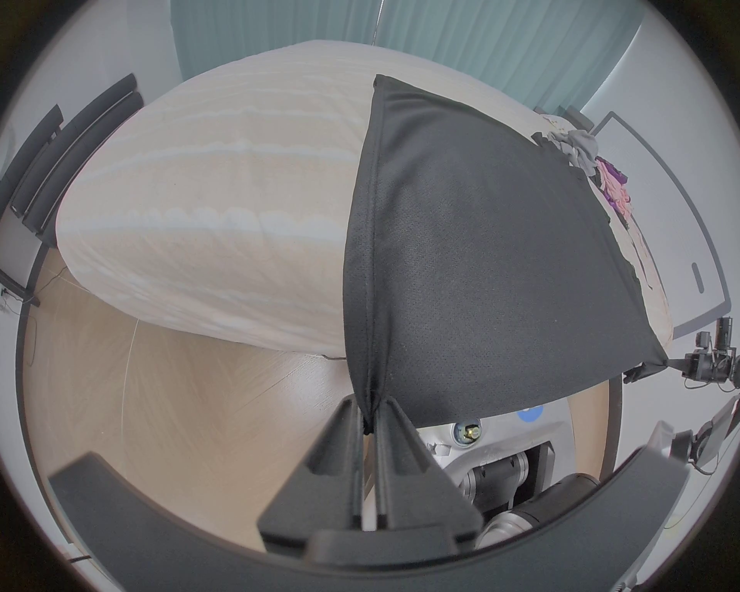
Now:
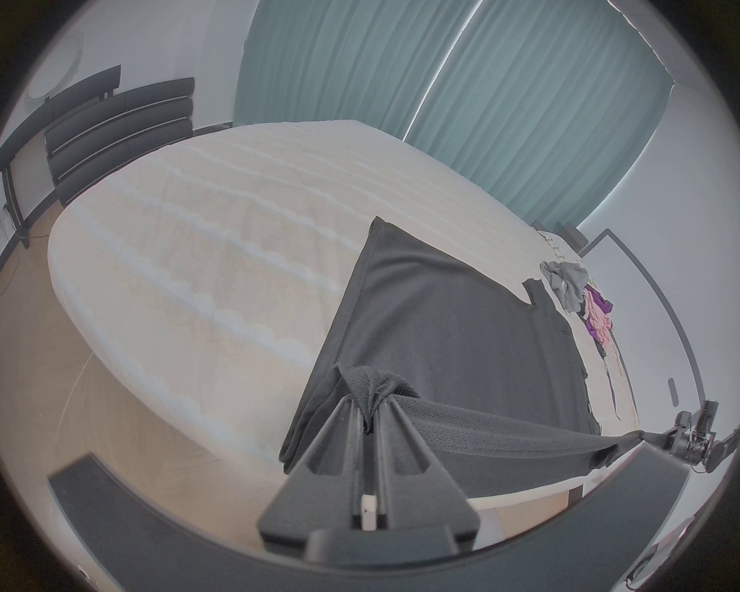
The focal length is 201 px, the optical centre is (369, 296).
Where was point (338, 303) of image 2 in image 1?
[366, 128]
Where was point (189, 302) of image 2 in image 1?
[226, 150]
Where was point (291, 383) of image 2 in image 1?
[345, 174]
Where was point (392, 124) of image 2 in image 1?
[356, 33]
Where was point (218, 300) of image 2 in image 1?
[254, 141]
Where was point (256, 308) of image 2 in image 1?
[293, 137]
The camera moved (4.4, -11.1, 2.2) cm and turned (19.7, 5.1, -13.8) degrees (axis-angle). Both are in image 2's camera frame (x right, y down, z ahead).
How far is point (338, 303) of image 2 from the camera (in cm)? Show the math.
Same point in image 1: (366, 128)
Lens distortion: too large to triangulate
Depth ≈ 19.7 cm
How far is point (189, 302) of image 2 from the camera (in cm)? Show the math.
Same point in image 1: (226, 150)
Lens distortion: too large to triangulate
Depth ≈ 13.5 cm
